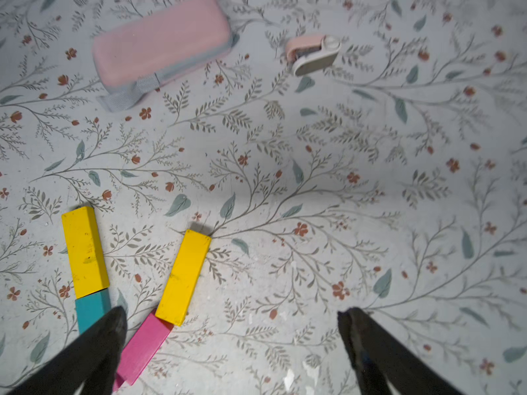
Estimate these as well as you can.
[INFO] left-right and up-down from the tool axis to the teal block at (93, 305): Left 6.2 inches, down 4.6 inches
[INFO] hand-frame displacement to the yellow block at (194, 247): Left 2.0 inches, down 2.9 inches, forward 5.3 inches
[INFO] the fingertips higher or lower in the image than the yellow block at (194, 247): Lower
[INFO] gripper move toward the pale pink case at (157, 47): Left 4.1 inches, up 4.6 inches, forward 10.0 inches
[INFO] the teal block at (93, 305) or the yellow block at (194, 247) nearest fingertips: The yellow block
